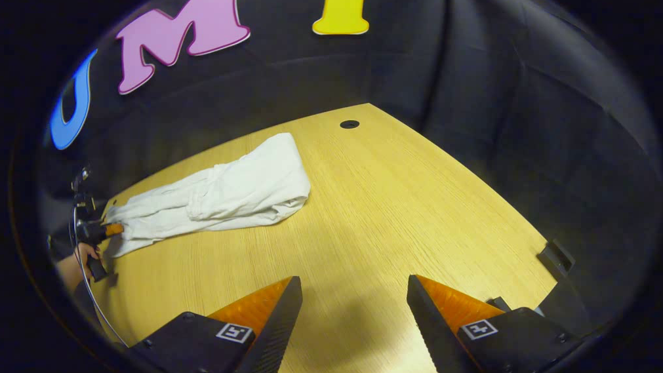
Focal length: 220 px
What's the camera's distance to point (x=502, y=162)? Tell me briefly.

The camera is 22.9 inches from point (x=502, y=162).

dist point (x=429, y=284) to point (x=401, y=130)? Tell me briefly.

approx 19.7 inches

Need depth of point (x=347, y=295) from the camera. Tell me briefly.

Looks like 9.7 inches.

